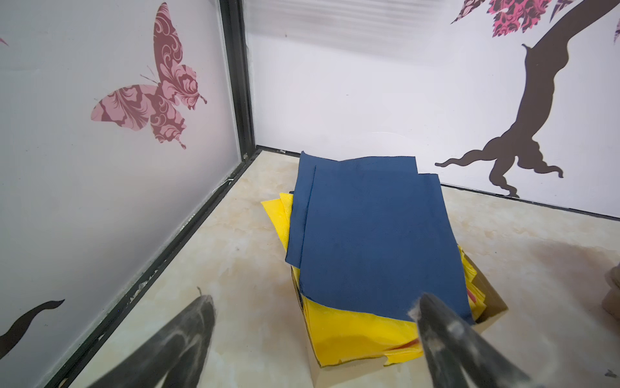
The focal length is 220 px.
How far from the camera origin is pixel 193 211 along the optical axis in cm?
42.6

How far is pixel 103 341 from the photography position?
22.4 cm

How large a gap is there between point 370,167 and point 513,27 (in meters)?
0.322

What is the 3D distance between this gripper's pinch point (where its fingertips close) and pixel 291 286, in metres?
0.203

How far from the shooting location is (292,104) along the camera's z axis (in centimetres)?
50.0

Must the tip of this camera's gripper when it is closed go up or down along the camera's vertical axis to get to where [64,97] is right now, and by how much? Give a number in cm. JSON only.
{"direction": "up", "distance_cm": 13.1}

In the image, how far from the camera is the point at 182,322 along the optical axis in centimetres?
7.5

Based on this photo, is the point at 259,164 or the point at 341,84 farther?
the point at 259,164

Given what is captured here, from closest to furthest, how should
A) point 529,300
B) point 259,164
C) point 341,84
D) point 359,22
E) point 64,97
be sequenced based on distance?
1. point 64,97
2. point 529,300
3. point 359,22
4. point 341,84
5. point 259,164

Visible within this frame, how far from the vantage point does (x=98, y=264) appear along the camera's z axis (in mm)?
273

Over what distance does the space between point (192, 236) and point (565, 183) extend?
29.50 inches

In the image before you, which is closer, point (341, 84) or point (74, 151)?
point (74, 151)

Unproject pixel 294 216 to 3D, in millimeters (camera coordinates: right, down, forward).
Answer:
(-24, 39, 287)

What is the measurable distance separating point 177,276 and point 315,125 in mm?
382

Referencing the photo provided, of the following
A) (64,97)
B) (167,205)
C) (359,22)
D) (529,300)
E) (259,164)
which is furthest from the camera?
(259,164)

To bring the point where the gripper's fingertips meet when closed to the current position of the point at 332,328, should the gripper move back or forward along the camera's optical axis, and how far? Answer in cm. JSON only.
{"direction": "forward", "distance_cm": 12.4}

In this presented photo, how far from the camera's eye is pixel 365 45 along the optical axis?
0.412 meters

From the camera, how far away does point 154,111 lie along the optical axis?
30.9 cm

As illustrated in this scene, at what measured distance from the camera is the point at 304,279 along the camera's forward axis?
0.763ft

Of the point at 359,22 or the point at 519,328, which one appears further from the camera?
the point at 359,22

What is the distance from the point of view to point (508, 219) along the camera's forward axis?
412 mm

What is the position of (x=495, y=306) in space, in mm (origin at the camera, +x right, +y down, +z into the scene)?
(196, 123, 233)

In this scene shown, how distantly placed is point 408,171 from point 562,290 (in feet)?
0.853

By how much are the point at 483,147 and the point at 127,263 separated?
679mm

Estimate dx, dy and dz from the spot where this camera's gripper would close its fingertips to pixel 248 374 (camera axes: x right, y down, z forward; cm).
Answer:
(-6.4, 12.3, 11.8)

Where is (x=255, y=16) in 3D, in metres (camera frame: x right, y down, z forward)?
(-0.114, -0.307, 0.422)

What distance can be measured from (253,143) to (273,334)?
42.6 cm
